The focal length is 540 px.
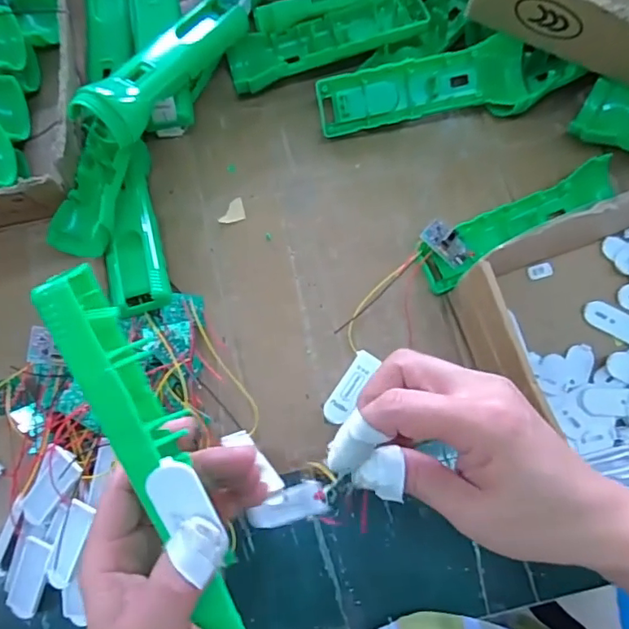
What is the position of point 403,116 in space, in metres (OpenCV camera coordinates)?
(0.070, -0.157, 0.456)

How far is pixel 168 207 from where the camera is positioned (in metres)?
0.443

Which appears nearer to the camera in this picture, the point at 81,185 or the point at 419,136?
the point at 81,185

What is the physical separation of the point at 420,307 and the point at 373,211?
0.085 m

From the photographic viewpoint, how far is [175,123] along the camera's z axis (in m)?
0.443

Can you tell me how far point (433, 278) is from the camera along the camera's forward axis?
0.415 meters

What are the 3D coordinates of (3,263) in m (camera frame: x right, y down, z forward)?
(-0.256, -0.041, 0.432)

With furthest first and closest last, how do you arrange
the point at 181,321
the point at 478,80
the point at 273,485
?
the point at 478,80 → the point at 181,321 → the point at 273,485

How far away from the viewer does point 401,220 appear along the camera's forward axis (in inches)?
17.04

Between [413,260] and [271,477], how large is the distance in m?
0.191

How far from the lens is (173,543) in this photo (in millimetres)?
196

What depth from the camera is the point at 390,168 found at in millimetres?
452

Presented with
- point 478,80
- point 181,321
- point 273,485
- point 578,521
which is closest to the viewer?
point 578,521

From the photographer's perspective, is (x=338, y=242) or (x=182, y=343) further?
(x=338, y=242)

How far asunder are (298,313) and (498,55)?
0.842 ft

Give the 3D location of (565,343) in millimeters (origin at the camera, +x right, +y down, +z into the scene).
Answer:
(183, 24, 405)

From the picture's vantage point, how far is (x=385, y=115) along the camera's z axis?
1.503 ft

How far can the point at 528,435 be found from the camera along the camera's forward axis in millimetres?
213

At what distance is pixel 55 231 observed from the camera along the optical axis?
1.270ft

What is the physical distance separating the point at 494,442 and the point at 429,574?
0.201 metres

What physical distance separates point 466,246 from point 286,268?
0.448 ft

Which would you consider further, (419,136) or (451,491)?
(419,136)

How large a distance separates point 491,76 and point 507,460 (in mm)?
358
